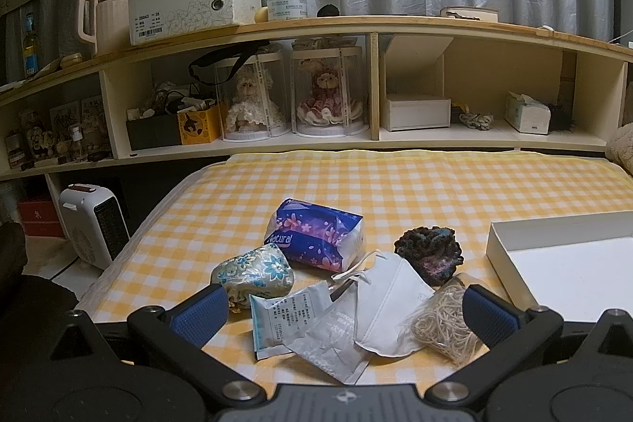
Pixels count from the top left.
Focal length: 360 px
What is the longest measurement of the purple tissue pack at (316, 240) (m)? 0.131
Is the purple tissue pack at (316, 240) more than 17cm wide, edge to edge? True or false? False.
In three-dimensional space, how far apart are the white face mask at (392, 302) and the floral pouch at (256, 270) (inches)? 6.0
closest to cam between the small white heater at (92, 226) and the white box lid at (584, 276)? white box lid
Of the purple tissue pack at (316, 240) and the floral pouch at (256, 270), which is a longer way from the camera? purple tissue pack
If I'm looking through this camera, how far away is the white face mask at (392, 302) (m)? 0.372
